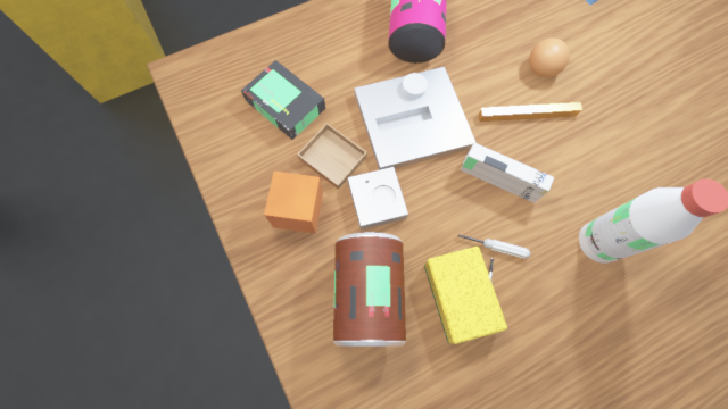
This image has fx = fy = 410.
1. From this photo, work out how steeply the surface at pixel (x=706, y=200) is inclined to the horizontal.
0 deg
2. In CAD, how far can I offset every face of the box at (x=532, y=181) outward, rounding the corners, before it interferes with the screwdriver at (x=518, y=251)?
2.4 in
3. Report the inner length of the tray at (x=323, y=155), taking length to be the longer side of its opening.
2.5 in
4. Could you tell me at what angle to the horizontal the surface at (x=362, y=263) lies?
13 deg
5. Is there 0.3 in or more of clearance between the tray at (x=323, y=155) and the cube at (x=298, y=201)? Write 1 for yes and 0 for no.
1
